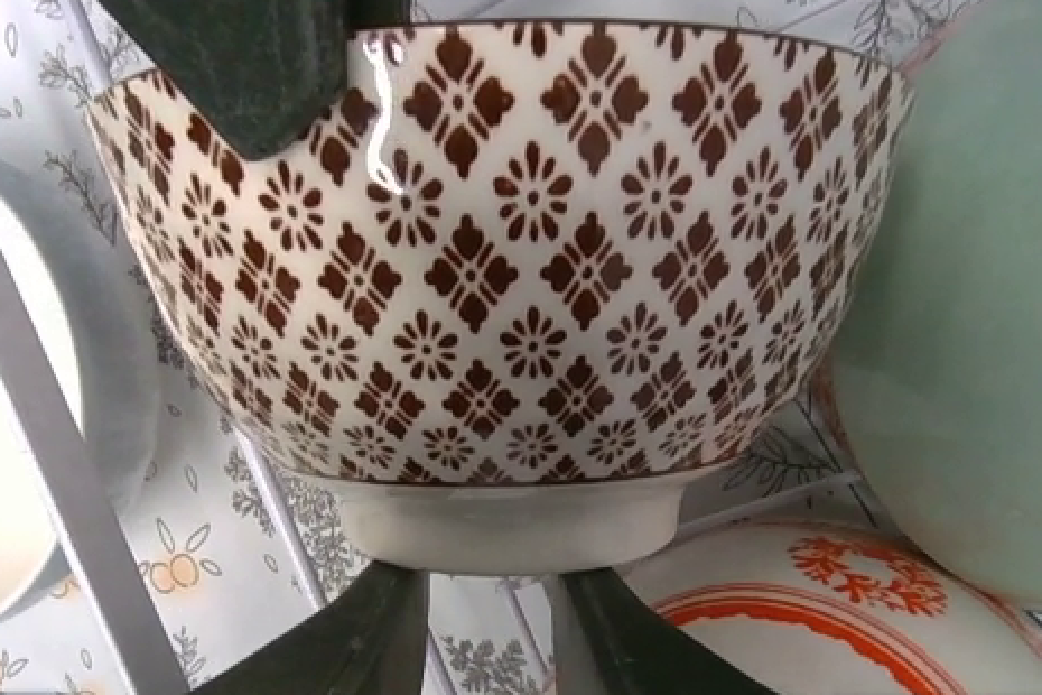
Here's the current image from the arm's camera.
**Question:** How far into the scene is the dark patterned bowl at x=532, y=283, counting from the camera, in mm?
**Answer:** 87 mm

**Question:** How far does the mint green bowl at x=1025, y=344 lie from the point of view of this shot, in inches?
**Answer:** 4.6 in

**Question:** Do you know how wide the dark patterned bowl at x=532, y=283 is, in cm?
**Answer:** 8.7 cm

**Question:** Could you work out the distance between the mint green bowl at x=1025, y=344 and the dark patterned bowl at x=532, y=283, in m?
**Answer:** 0.072 m

